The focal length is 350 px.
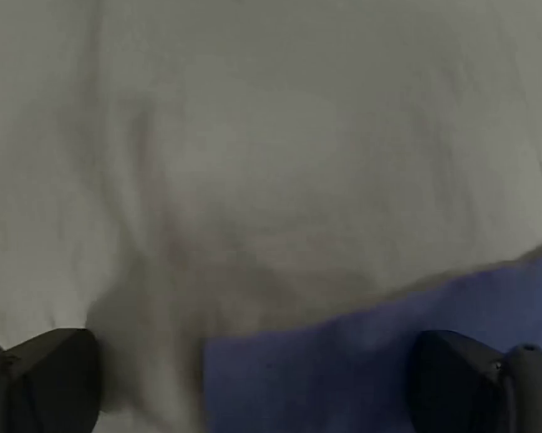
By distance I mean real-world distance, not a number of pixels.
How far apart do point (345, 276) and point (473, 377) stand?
1.80 inches

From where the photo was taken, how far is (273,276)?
0.101m

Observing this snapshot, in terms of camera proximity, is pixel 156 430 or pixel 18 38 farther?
pixel 18 38

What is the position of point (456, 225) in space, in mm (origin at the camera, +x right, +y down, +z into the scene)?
(61, 4, 107)

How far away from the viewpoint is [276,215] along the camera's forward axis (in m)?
0.105

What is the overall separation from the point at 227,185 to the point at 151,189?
0.024 meters

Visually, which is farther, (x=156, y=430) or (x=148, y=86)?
(x=148, y=86)

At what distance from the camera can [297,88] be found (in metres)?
0.116

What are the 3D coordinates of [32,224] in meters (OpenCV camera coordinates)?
(-0.079, 0.005, 0.101)

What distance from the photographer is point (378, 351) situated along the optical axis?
9.8 cm

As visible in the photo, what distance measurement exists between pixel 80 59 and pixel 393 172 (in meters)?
0.124

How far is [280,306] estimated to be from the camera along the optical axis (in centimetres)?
9.9

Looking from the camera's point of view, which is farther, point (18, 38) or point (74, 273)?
point (18, 38)

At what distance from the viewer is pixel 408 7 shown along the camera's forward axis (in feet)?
0.423

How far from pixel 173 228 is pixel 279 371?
0.168ft

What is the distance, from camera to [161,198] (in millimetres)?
105

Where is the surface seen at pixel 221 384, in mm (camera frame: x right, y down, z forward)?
(-13, 47, 92)

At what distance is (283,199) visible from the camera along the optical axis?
10.7 cm

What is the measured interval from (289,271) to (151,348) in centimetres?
4.6

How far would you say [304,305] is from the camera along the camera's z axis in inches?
3.92

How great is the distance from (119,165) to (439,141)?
4.29 inches
